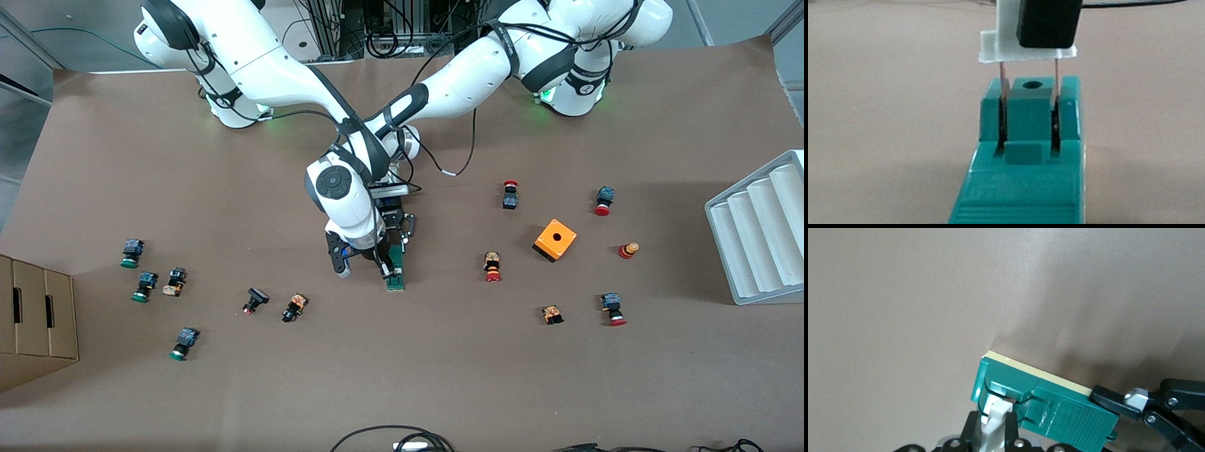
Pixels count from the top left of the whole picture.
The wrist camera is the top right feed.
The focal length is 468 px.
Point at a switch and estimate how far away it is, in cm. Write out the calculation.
Position in the image: (1019, 204)
Edges: (954, 205), (1083, 205)
Apparent span = 1083 - 954 = 129 px
Physical span ~ 4.3 cm
Distance = focal length * physical span / apparent span = 468 * 4.3 / 129 = 15.6 cm
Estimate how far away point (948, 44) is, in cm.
43.4
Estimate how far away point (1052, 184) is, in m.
0.162
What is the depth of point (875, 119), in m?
0.289
